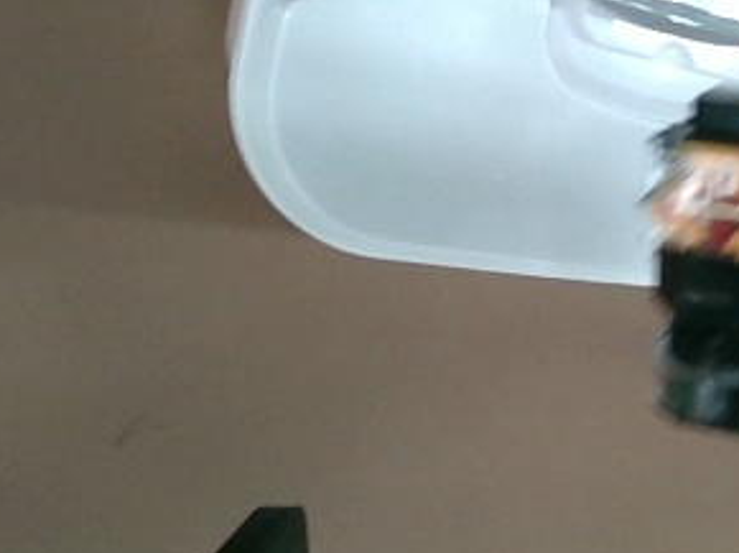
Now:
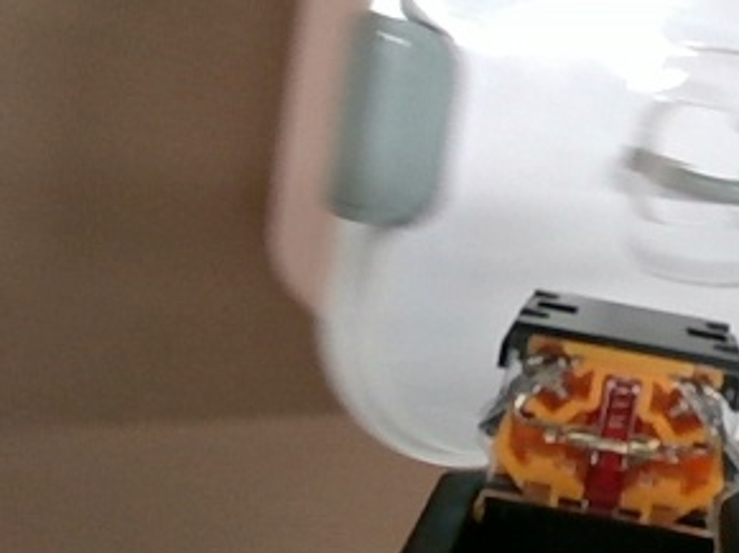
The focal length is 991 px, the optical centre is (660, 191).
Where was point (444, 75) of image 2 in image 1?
out of view
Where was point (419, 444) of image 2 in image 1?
[317, 221]
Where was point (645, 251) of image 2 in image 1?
[575, 68]
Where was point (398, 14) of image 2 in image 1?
out of view
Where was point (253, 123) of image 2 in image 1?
out of view
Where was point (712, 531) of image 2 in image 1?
on the gripper
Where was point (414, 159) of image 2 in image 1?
out of view
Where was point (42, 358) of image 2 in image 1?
out of view
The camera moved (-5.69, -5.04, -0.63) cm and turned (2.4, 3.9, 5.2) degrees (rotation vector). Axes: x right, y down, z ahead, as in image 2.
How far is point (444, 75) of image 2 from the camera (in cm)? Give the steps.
In image 1: out of view, so can't triangulate
Depth by eye ≈ 31.8 cm
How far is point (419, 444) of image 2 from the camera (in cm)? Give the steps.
In image 1: (317, 221)
Lens distortion: small
Without the rotation = (317, 221) rotated by (-2.4, -3.9, -5.2) degrees = (245, 299)
Parallax in x = 245 - 419 = -174 px
Pixels from centre = 245 - 660 = -415 px
Depth = (focal length · move right - pixels from centre · move ahead) / parallax = (991 · (-5.69) - (-415) · (-0.63)) / (-174) = (-5638.79 - 261.45) / (-174) = -5900.24 / (-174) = 33.9 cm
